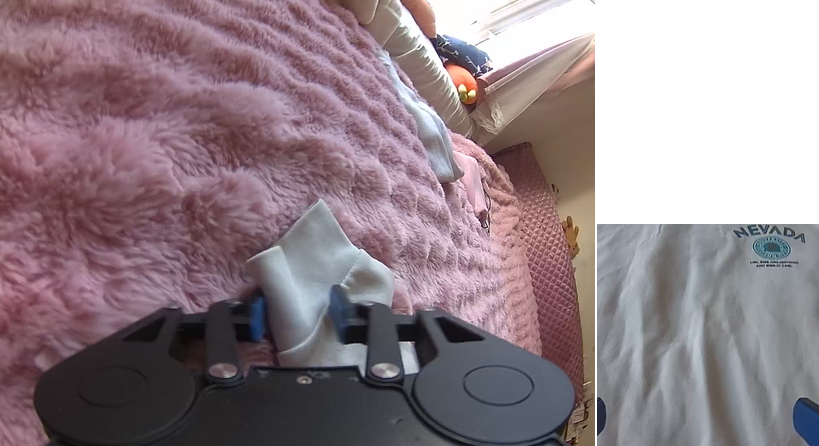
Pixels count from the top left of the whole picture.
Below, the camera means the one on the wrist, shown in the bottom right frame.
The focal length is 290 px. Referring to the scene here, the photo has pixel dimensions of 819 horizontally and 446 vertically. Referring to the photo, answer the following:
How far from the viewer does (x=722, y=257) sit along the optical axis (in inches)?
12.34

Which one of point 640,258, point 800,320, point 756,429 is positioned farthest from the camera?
point 640,258

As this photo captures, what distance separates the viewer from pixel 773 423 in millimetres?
202

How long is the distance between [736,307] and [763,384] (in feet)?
0.264

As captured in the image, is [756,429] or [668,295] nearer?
[756,429]

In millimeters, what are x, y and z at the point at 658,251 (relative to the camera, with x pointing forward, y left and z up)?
(313, 55, 93)

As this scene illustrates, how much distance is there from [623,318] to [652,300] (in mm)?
33

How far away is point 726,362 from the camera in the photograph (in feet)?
0.757

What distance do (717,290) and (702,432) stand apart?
0.139 meters

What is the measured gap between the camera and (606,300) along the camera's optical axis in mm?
271

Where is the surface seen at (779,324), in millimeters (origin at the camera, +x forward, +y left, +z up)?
(254, -64, 9)

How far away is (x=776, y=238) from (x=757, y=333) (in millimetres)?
151

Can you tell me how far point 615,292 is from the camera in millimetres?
276

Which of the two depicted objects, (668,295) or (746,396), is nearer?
(746,396)

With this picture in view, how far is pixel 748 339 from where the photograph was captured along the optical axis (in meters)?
0.245

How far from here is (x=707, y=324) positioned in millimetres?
254

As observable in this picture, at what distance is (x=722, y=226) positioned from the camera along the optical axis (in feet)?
1.148

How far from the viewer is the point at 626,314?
0.259 meters

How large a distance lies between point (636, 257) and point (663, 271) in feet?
0.138

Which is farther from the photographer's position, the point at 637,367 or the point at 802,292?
the point at 802,292

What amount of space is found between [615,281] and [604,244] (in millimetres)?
70

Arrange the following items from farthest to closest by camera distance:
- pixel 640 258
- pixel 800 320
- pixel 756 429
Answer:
pixel 640 258, pixel 800 320, pixel 756 429

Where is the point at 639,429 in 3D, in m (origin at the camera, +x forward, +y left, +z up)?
(0.200, 0.050, -0.068)
